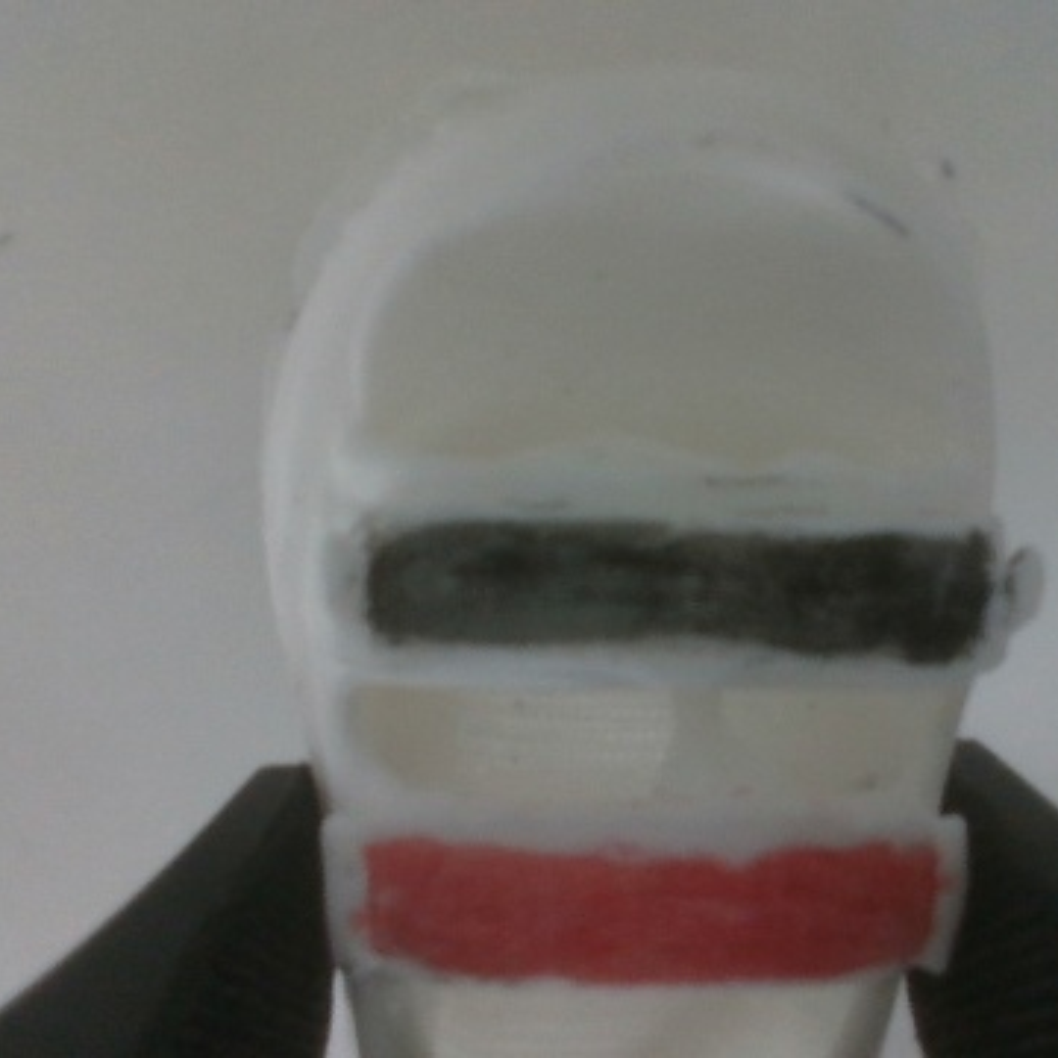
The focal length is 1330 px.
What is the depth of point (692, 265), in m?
0.09
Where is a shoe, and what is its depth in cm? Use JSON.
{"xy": [645, 442], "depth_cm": 8.8}
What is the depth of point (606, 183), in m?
0.09
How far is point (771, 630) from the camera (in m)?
0.09
